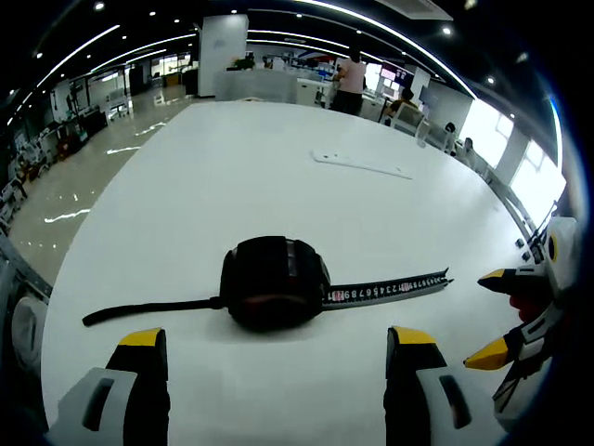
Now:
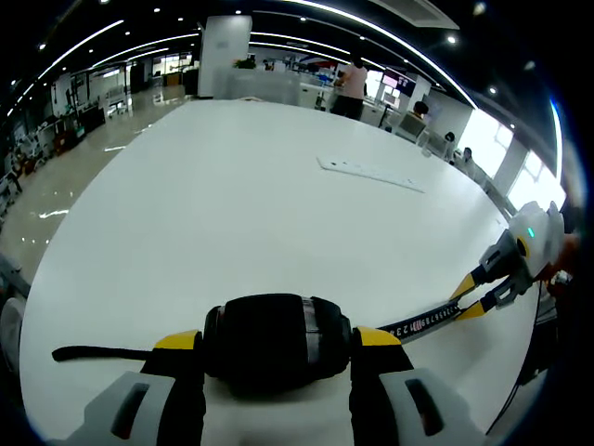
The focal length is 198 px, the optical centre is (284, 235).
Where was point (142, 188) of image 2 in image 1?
[160, 183]
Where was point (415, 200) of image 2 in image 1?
[404, 187]
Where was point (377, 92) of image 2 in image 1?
[377, 85]
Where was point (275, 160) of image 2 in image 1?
[274, 155]
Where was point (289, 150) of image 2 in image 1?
[287, 147]
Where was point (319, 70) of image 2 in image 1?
[318, 65]
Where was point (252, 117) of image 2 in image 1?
[253, 117]
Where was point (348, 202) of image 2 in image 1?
[339, 189]
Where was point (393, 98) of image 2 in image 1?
[392, 91]
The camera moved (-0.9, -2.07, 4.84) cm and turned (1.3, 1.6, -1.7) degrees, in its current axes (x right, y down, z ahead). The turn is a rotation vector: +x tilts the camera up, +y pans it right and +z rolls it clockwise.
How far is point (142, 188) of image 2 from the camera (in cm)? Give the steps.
In image 1: (160, 183)
Lens distortion: too large to triangulate
Depth ≈ 23.6 cm
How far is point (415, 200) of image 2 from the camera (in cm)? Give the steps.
In image 1: (404, 187)
Lens distortion: too large to triangulate
Depth ≈ 36.6 cm
